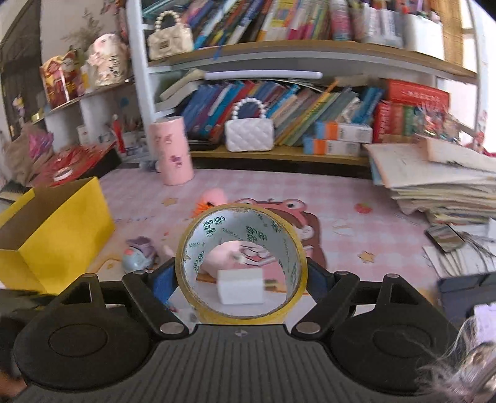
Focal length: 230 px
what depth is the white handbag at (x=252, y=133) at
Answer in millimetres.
586mm
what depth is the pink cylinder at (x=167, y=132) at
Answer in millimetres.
507mm
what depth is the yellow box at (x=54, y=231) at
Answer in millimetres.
256mm
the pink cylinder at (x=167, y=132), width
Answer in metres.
0.078m
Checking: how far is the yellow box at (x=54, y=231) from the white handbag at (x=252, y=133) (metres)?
0.501m
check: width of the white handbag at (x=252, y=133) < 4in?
No
